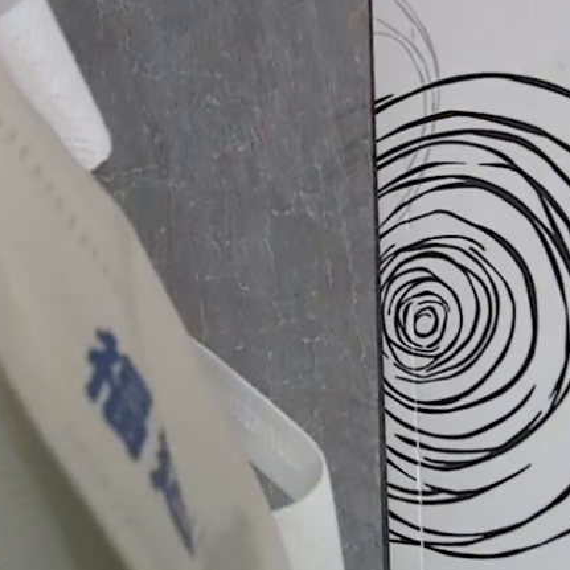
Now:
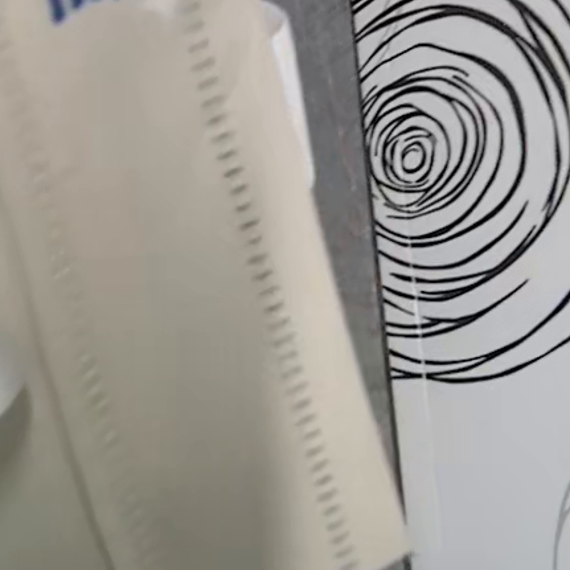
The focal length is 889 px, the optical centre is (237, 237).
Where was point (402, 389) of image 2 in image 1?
[399, 554]
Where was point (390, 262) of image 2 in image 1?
[396, 423]
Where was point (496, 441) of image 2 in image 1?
out of view
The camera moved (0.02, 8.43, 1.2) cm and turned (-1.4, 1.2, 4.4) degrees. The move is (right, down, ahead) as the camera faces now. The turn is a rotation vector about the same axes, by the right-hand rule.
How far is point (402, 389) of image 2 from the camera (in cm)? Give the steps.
Match in image 1: (399, 554)
Lens distortion: small, but non-square pixels can throw off triangulation
Estimated depth ≈ 62.2 cm
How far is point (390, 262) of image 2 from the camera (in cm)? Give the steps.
Match in image 1: (396, 423)
Lens distortion: small, but non-square pixels can throw off triangulation
Estimated depth ≈ 63.4 cm
